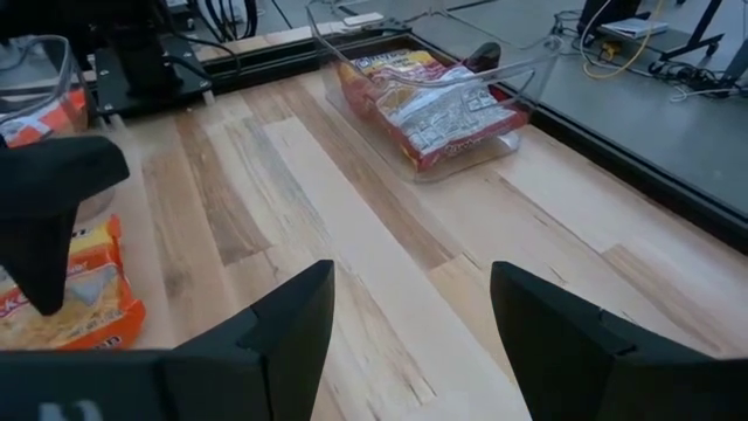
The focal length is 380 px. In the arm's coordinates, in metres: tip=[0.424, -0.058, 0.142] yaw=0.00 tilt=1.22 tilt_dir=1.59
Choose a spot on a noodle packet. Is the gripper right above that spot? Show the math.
Noodle packet: pixel (97, 322)
Where the gripper would land: below the picture
Gap right in the picture ≈ -0.189 m
Gap up in the picture ≈ 0.061 m
Picture right, in the arm's axes = (cos(yaw), sin(yaw)) = (cos(0.00), sin(0.00)) = (1.000, 0.000)
Picture up, in the arm's axes = (-sin(yaw), cos(yaw)) = (0.000, 1.000)
Move = gap right * picture right + gap up * picture up = -0.189 * (1.000, 0.000) + 0.061 * (0.000, 1.000) = (-0.189, 0.061) m
Goal = tip + move = (0.424, -0.058) + (-0.189, 0.061) = (0.235, 0.003) m
Distance to move = sqrt((-0.189)^2 + 0.061^2) = 0.199 m
Lined up (within 0.02 m)? 0.199 >= 0.02, so no
